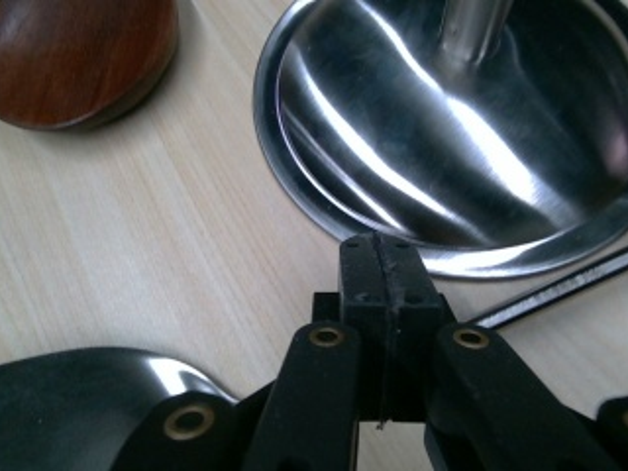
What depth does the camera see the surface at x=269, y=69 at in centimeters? 15.9 cm
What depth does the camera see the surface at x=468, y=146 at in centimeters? 13.3 cm
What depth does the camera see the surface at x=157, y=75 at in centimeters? 15.6 cm
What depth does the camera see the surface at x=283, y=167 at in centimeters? 14.5 cm
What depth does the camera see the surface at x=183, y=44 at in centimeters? 17.2 cm
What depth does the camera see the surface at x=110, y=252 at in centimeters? 14.3 cm
